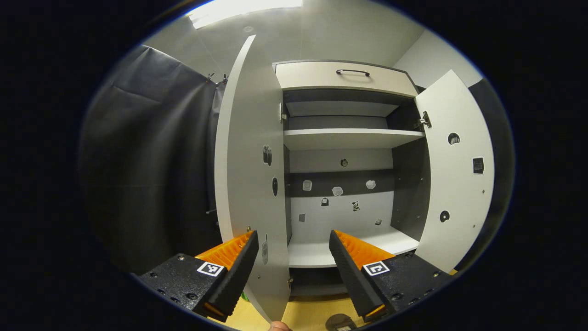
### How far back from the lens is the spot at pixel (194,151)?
62 centimetres

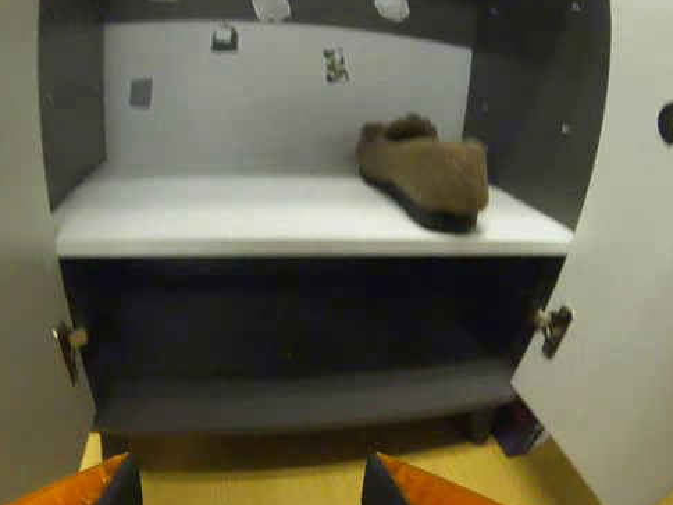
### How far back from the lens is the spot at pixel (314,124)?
56 centimetres

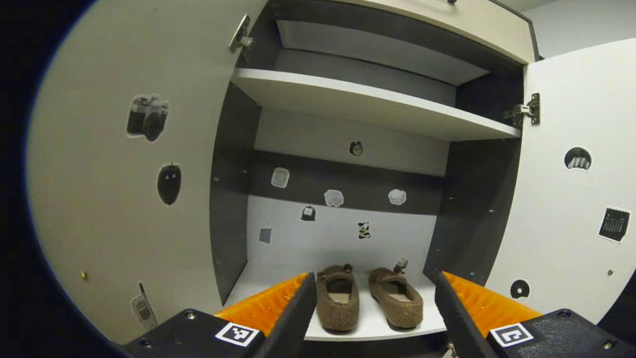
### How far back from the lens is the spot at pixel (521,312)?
6 centimetres

